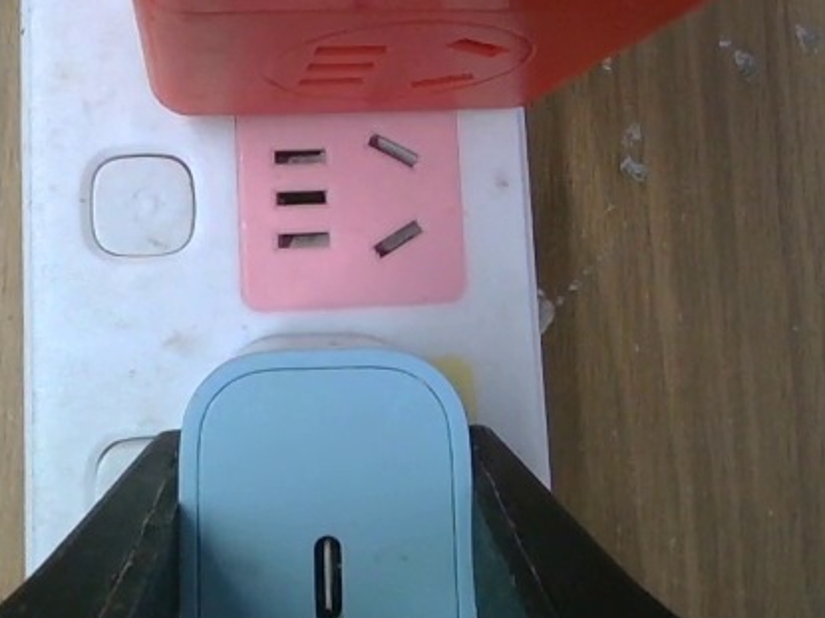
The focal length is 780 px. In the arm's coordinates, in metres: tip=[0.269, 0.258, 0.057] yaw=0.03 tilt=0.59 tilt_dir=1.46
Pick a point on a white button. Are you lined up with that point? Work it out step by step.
White button: at (144, 193)
Where the gripper would land: (325, 473)
Offset right in the picture ≈ -0.025 m
Offset up in the picture ≈ 0.037 m
Picture right, in the arm's axes = (cos(yaw), sin(yaw)) = (cos(0.03), sin(0.03)) = (1.000, 0.030)
Picture up, in the arm's axes = (-sin(yaw), cos(yaw)) = (-0.030, 1.000)
Move = offset right · picture right + offset up · picture up = -0.025 · (1.000, 0.030) + 0.037 · (-0.030, 1.000) = (-0.026, 0.036) m
Goal = tip + move = (0.269, 0.258) + (-0.026, 0.036) = (0.243, 0.294) m
Length of the move = √((-0.026)² + 0.036²) = 0.044 m
Lined up (within 0.02 m)? 0.044 ≥ 0.02, so no
